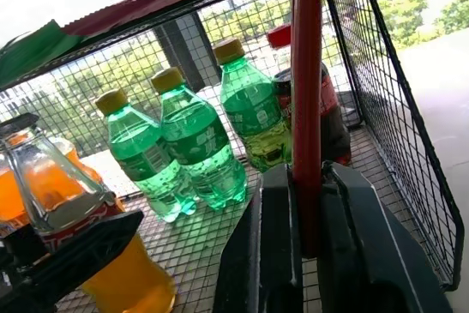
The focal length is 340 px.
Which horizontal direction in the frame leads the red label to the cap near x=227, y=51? Right.
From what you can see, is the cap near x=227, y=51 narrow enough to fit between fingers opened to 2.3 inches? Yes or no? Yes.
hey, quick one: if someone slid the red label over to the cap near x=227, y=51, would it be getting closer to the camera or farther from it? Farther.
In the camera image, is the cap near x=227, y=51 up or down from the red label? Up.
